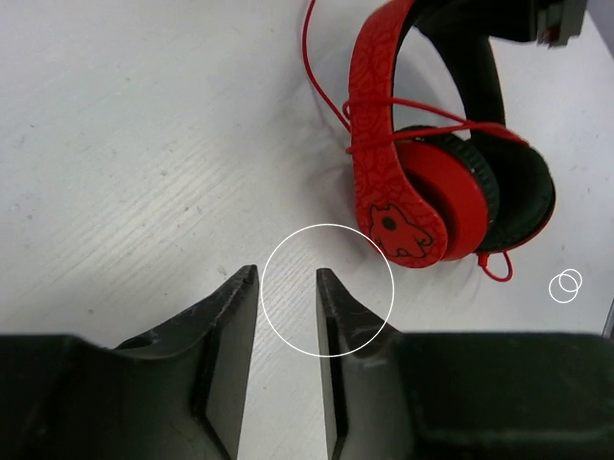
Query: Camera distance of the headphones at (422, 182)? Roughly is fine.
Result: 21 centimeters
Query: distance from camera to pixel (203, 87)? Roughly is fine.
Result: 23 centimeters
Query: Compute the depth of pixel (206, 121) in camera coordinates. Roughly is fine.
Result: 23 centimeters
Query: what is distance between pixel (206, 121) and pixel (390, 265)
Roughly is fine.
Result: 16 centimeters
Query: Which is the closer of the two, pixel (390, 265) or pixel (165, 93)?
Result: Pixel (165, 93)
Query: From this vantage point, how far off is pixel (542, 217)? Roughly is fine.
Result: 24 centimeters
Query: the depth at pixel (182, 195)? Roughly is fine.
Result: 22 centimeters
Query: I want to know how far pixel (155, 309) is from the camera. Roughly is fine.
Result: 20 centimeters
